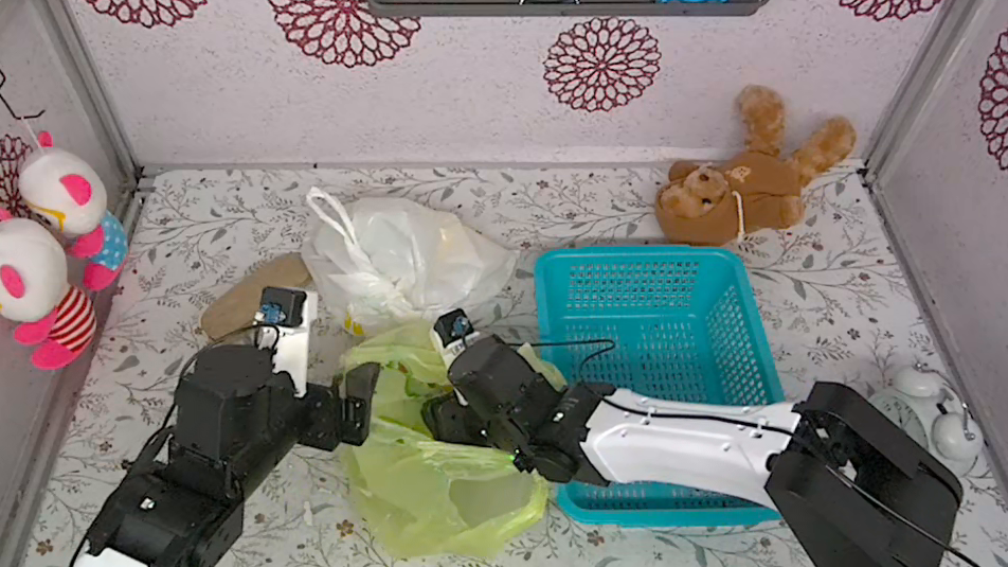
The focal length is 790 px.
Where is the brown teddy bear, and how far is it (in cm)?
(701, 207), 107.5 cm
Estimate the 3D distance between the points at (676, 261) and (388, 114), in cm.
48.1
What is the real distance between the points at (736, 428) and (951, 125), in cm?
80.7
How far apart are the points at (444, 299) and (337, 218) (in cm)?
16.9
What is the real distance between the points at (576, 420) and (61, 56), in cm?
86.5
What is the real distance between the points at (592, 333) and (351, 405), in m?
0.446
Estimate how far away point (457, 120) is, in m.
1.218
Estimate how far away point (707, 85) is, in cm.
117.9
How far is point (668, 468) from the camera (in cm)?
59.8
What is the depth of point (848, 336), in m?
1.045
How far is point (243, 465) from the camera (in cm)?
60.3
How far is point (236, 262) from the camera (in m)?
1.129
